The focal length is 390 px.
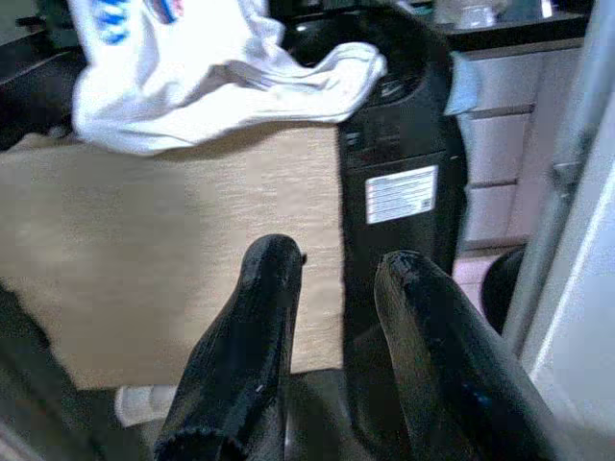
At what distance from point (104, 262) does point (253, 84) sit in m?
0.217

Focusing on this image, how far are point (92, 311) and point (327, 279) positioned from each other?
0.245 meters

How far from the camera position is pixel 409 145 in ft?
1.096

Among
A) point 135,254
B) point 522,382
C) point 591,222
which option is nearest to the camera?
point 522,382

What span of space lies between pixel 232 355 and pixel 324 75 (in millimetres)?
351

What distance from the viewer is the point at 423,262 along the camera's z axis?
89 mm

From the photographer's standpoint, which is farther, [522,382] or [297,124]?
[297,124]

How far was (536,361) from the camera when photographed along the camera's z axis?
0.389 meters

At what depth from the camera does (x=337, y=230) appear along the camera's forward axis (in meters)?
0.357

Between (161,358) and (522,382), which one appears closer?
(522,382)

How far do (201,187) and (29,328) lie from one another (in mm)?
291

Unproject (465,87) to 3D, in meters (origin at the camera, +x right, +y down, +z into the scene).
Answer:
(0.137, -0.120, 0.334)

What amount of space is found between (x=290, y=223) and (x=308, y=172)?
51 mm

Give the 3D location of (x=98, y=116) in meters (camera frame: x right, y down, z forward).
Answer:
(-0.175, -0.090, 0.320)

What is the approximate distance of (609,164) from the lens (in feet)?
0.885

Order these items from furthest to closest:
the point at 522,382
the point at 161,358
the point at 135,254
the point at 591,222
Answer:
1. the point at 161,358
2. the point at 135,254
3. the point at 591,222
4. the point at 522,382

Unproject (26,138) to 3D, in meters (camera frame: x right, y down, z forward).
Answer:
(-0.248, -0.076, 0.337)

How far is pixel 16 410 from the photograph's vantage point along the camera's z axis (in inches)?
21.34

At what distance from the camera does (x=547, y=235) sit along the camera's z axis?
0.341m

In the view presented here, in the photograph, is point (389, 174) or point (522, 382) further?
point (389, 174)

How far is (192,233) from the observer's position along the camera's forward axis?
0.348m

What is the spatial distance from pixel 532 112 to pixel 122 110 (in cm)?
98.1

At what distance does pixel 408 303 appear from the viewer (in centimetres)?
7.6
